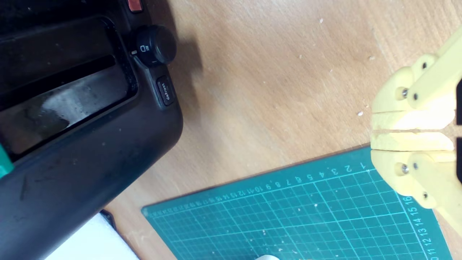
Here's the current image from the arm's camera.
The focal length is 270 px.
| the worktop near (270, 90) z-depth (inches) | 10.9 |
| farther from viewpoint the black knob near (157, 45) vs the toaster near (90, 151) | black knob |
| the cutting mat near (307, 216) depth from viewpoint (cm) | 33.6 |
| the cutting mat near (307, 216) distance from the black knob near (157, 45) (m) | 0.261 |
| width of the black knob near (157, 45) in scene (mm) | 37 |
